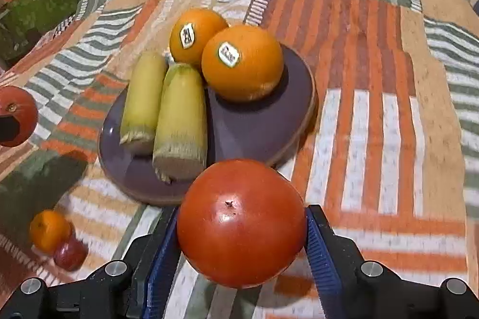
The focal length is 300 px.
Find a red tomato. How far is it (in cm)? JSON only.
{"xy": [243, 215], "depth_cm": 9.4}
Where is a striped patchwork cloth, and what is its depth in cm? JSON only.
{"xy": [426, 153], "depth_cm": 17.8}
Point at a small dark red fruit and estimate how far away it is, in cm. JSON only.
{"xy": [70, 254], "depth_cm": 17.4}
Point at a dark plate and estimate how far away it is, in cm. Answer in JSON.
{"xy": [261, 131], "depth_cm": 21.9}
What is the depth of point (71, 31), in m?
0.475
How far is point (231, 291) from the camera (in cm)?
15.1
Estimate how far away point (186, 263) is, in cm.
16.5
